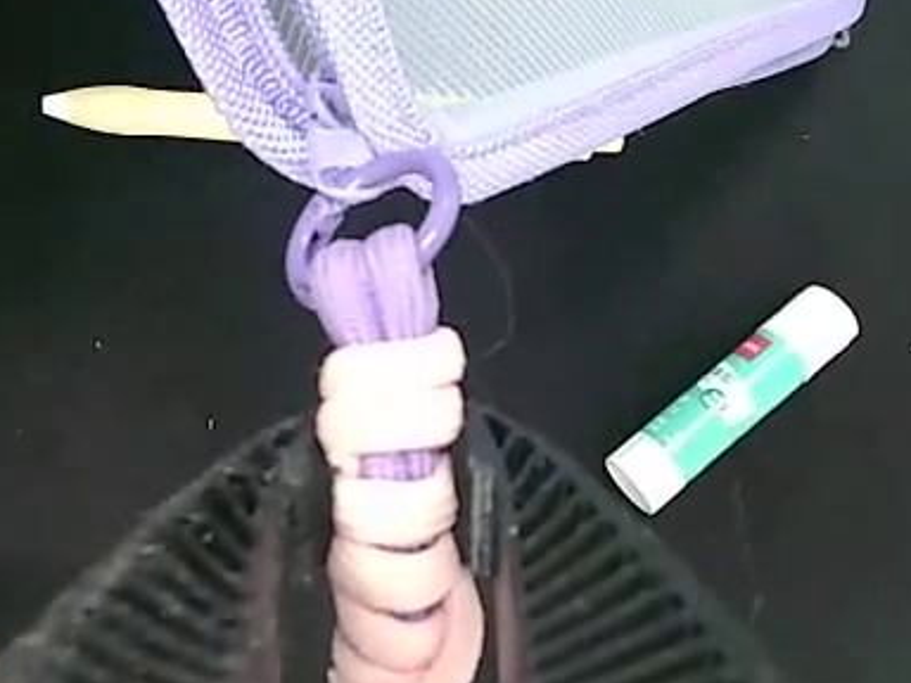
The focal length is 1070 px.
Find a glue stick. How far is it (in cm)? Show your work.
Position in the image: (731, 394)
Edge pixels: (711, 370), (756, 422)
Size in pixels = sqrt((756 - 711)^2 + (422 - 370)^2) = 69 px
Real size ≈ 1.9 cm
Distance from the camera = focal length * real size / size in pixels = 1070 * 1.9 / 69 = 29.5 cm
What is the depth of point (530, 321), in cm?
29.1
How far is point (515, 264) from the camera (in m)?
0.288
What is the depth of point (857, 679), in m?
0.341
